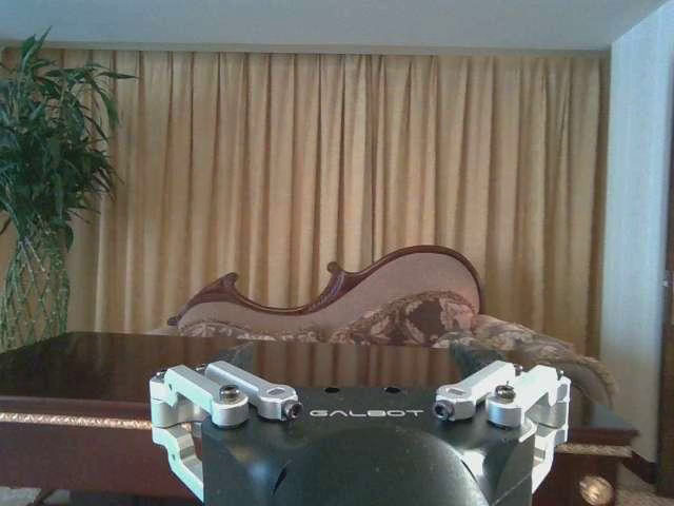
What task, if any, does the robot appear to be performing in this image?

No specific task is evident, as the gripper is open and holds no visible object.

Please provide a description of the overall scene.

The photograph shows an indoor room in which a robotic gripper in the foreground faces a dark, polished wooden table with gold-coloured trim. Behind the table is an ornate upholstered sofa with a curved wooden frame, set before long golden-beige curtains. A tall leafy plant with woven stems stands on the left, and a pale wall is visible on the right.

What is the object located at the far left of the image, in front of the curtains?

A tall green plant with woven stems

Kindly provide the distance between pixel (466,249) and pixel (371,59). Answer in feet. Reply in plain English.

The direct distance between pixel (466,249) and pixel (371,59) works out to 4.7 feet.

